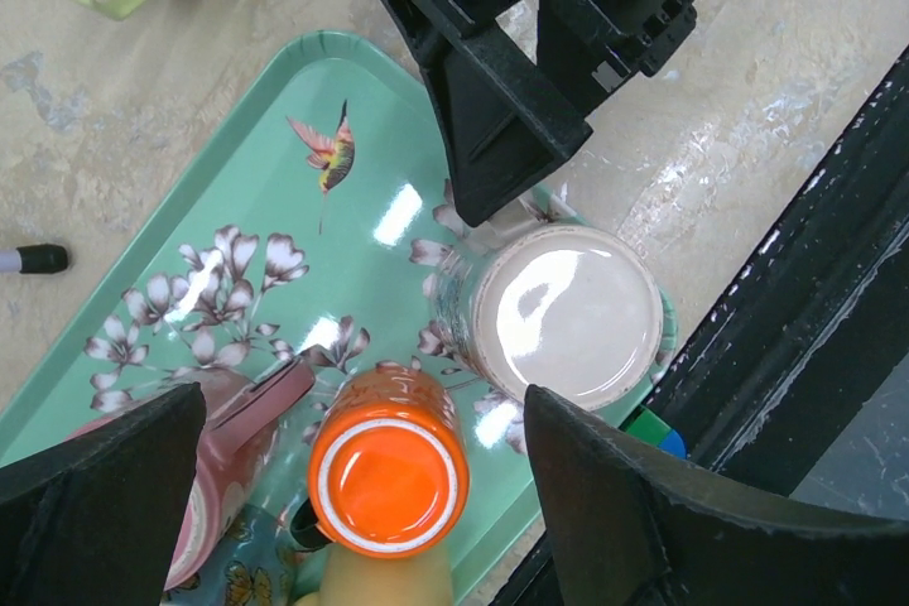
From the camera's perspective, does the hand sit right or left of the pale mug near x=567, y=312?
Left.
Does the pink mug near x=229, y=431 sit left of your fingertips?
Yep.
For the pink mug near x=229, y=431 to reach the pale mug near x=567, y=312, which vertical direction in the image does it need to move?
Up.
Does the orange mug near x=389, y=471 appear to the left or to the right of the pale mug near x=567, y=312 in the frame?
Left.
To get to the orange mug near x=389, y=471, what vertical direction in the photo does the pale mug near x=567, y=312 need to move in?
Down.
